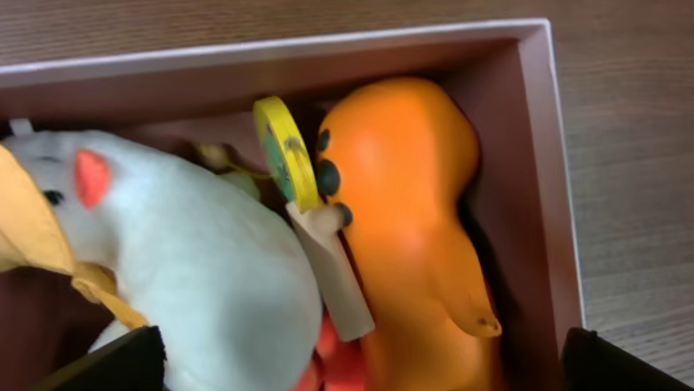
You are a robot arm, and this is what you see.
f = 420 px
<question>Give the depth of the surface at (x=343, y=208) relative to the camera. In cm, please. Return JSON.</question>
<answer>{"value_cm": 15.7}</answer>
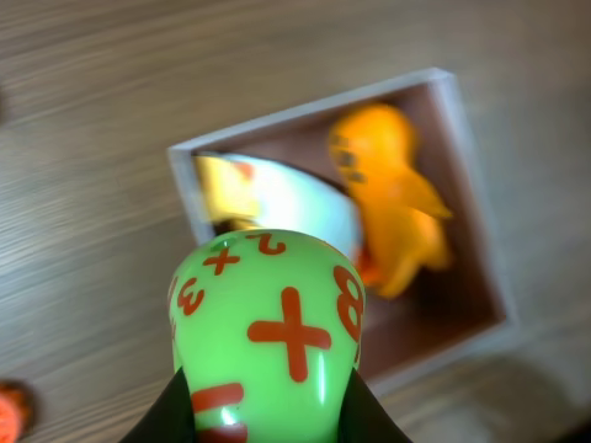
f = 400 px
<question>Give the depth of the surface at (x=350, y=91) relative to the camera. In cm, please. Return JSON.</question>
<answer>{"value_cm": 35.7}</answer>
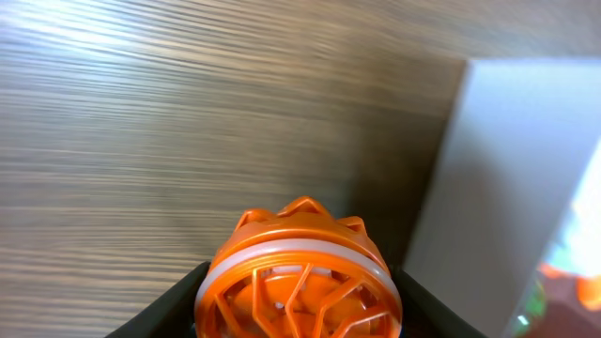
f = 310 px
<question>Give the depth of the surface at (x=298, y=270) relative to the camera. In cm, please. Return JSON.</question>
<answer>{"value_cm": 7.0}</answer>
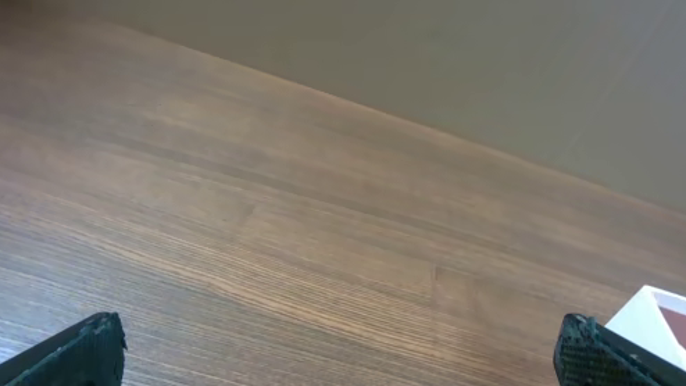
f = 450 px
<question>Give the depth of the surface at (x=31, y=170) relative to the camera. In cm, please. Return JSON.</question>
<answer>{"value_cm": 34.7}</answer>
